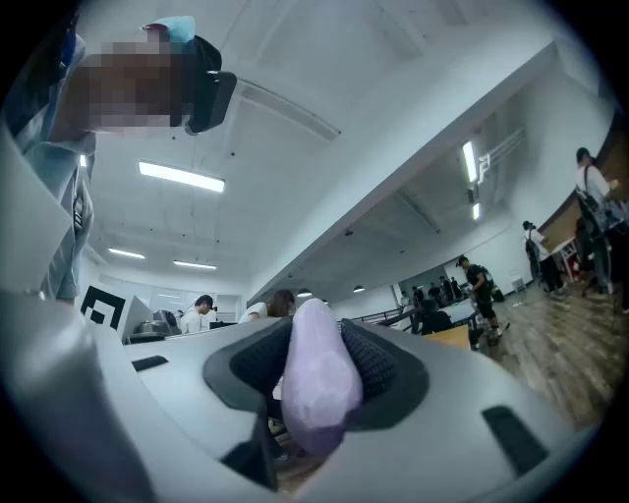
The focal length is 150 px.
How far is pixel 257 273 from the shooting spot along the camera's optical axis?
14.354ft

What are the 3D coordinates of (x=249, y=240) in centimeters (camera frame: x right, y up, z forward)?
(-200.4, 26.1, 421.6)

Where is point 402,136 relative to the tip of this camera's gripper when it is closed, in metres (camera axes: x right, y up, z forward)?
(0.775, 1.056, 0.908)

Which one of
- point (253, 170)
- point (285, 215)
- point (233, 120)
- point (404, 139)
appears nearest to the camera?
point (404, 139)

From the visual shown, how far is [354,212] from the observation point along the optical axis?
1507 millimetres

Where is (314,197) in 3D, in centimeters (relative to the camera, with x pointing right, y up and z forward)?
(-1.4, 75.2, 211.6)

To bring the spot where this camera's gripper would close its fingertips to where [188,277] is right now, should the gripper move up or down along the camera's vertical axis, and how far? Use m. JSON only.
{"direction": "down", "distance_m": 0.969}

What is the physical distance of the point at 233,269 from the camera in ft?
16.78

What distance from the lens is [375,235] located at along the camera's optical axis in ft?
15.84

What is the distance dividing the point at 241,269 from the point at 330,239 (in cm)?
459.3

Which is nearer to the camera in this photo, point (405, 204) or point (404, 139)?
point (404, 139)

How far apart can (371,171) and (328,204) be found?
674 mm

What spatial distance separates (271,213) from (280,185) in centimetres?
85.6

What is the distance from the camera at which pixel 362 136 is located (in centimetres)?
144.4

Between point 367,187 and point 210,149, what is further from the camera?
point 210,149

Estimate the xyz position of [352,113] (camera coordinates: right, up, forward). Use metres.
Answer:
(0.496, 1.848, 1.571)

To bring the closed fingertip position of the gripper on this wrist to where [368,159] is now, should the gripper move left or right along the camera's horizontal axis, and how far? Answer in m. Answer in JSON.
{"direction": "right", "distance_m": 0.543}

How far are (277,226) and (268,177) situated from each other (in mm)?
1129

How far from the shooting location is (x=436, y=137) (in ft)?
2.54

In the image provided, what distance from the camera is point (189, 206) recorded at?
271.2 cm

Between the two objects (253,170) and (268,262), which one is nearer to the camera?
(253,170)

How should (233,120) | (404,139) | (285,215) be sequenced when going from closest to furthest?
(404,139)
(233,120)
(285,215)

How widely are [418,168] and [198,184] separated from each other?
244.4 cm

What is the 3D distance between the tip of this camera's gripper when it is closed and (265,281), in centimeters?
354.3

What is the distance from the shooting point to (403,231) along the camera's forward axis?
4.83 meters

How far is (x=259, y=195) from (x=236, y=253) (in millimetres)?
2785

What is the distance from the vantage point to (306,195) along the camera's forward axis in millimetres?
2368
